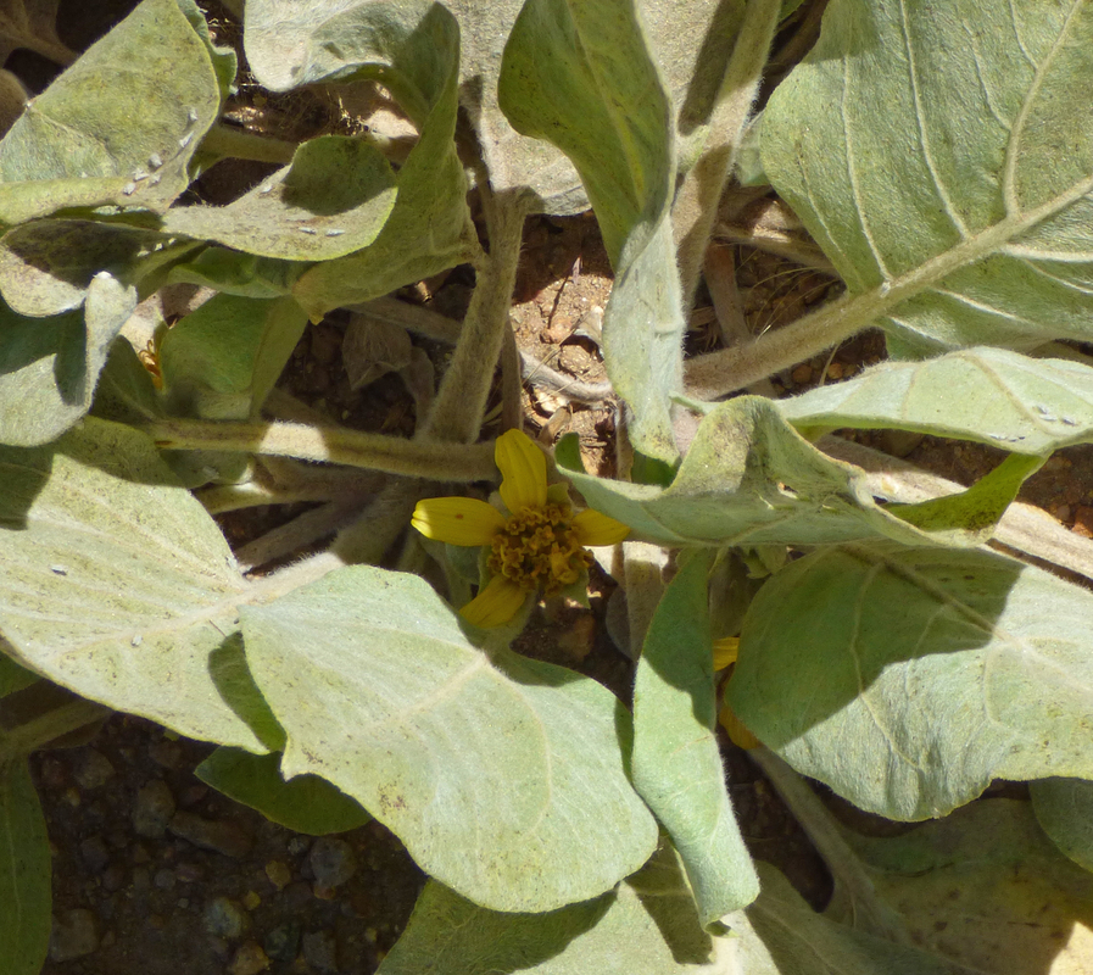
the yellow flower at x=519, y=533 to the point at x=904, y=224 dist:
9 cm
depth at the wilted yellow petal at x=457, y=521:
29 cm
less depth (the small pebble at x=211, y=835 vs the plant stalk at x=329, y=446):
The plant stalk
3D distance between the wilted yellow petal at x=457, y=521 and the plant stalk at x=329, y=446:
3 cm
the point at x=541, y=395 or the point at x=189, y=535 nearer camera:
The point at x=189, y=535
